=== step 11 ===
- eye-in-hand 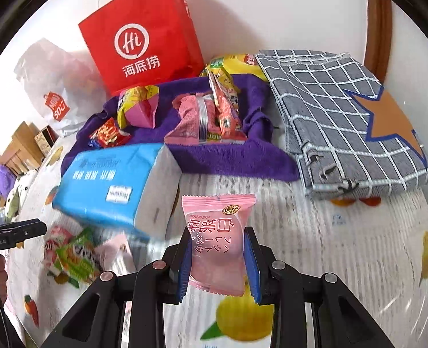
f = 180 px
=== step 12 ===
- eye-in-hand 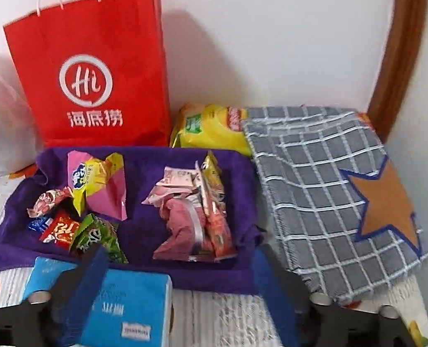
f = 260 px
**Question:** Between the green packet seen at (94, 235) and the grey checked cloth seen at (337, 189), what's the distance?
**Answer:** around 0.349m

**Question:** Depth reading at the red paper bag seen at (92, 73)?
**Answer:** around 0.306m

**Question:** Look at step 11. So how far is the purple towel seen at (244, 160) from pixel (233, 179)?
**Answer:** around 0.026m

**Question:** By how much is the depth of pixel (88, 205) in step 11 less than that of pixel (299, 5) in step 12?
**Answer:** 0.233m

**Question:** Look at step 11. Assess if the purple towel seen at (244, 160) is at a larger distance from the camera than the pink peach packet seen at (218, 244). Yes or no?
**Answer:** yes

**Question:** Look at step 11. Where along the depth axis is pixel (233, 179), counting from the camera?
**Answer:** around 0.195m

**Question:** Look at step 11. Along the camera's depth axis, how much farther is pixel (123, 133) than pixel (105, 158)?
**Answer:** around 0.099m

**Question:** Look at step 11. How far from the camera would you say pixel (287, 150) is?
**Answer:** around 0.190m

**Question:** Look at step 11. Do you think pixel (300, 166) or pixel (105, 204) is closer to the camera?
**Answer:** pixel (105, 204)

